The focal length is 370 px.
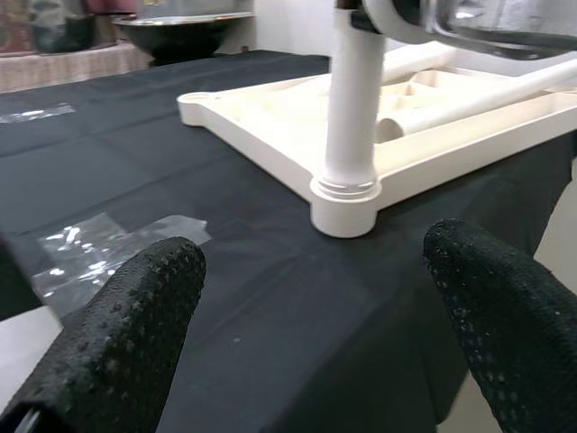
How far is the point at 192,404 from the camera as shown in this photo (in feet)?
0.567

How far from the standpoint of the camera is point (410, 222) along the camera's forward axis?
0.300 m

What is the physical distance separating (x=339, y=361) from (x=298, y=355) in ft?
0.072

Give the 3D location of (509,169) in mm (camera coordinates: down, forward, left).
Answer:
(-48, 375, -222)

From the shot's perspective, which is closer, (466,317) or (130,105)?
(466,317)

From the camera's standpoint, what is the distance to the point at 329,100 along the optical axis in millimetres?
254

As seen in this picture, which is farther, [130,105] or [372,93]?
[130,105]

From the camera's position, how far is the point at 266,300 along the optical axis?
0.755ft

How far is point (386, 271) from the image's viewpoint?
25.1 centimetres

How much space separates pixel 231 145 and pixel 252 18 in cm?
86.1

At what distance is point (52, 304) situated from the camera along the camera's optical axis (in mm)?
231

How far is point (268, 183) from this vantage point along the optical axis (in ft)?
1.204

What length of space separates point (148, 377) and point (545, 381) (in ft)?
0.224

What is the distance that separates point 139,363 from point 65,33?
1399 millimetres

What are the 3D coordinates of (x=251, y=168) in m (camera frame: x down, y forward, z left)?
(-0.051, 0.398, 0.043)

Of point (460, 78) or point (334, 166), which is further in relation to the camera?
point (460, 78)

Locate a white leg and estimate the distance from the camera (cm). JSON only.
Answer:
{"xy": [352, 108], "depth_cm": 24.3}

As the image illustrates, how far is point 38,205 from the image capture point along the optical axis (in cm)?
33.7
